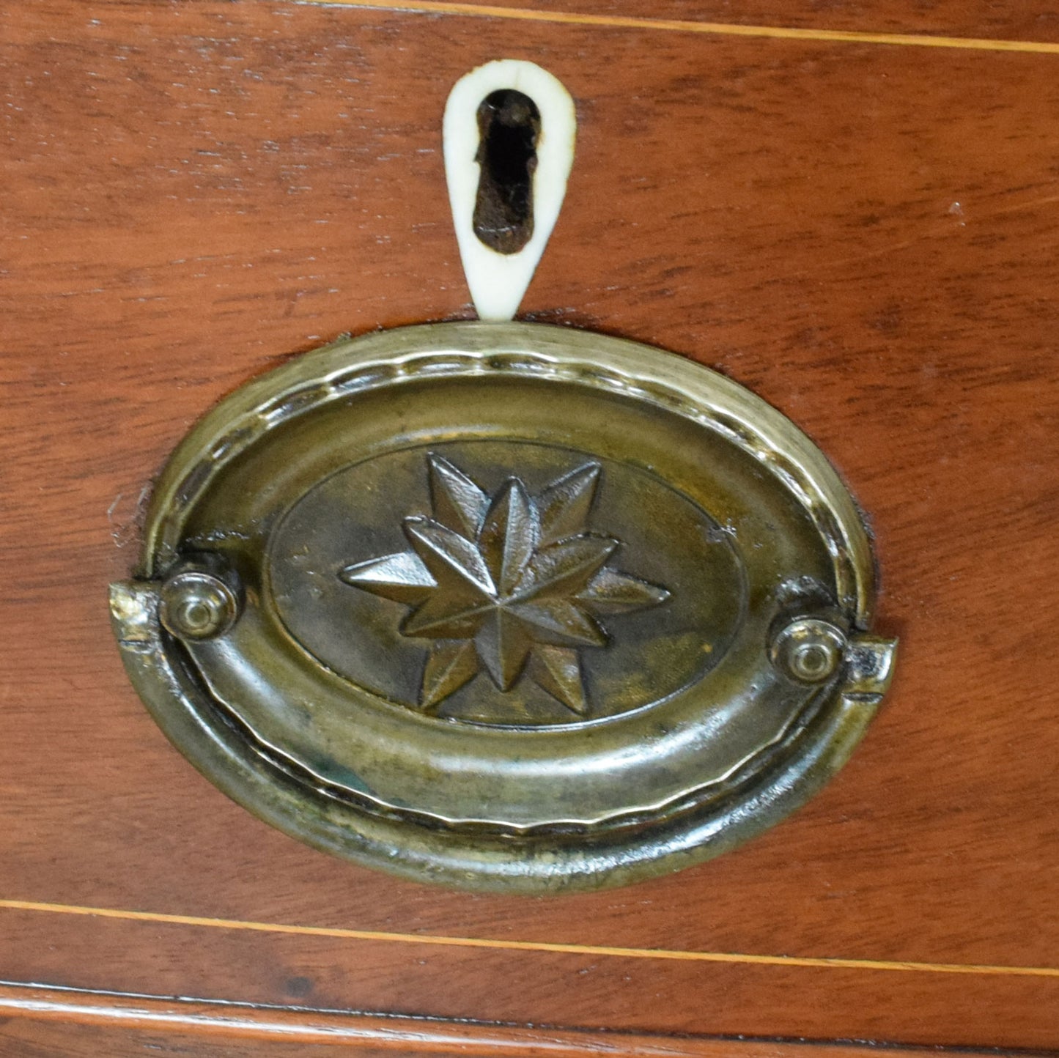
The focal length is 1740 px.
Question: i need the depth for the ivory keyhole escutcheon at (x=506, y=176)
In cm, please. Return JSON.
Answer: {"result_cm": 19}

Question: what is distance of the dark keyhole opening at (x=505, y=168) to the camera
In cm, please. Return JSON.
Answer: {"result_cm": 19}

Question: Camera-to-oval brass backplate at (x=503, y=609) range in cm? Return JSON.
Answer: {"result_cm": 21}

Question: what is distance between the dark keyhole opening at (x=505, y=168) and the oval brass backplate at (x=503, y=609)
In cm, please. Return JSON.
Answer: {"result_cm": 5}

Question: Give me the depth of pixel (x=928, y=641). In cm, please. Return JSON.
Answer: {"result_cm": 21}

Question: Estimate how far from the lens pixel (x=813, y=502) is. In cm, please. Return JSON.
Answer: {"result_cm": 20}

